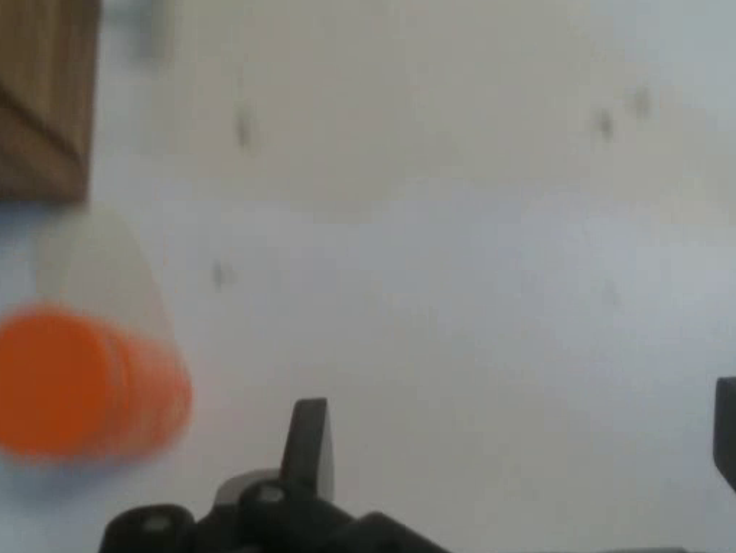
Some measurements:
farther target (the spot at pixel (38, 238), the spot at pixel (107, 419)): The spot at pixel (38, 238)
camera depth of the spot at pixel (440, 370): 40.6 centimeters
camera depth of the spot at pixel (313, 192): 42.5 centimeters
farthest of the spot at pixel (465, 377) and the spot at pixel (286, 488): The spot at pixel (465, 377)
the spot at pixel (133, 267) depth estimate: 42.3 centimeters
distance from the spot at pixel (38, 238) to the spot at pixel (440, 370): 20.6 centimeters
